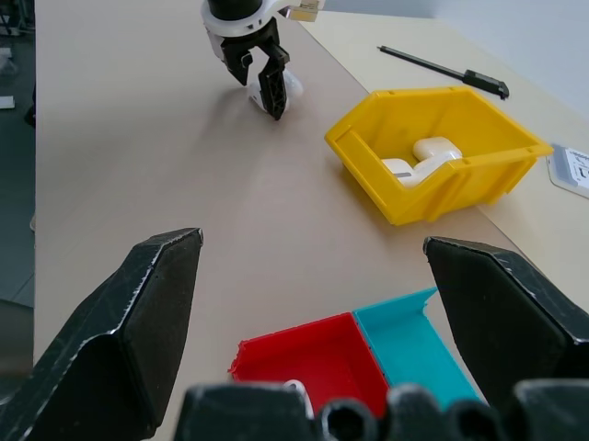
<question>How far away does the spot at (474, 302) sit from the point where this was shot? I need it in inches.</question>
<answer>3.1 in</answer>
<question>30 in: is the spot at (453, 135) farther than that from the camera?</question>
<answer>No</answer>
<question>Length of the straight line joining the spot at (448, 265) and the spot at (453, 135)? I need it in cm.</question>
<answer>38.2 cm</answer>
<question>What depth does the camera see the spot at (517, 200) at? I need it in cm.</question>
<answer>41.9 cm</answer>
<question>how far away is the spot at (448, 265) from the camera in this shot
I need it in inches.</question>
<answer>3.6 in</answer>
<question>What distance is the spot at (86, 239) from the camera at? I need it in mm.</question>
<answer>264 mm</answer>
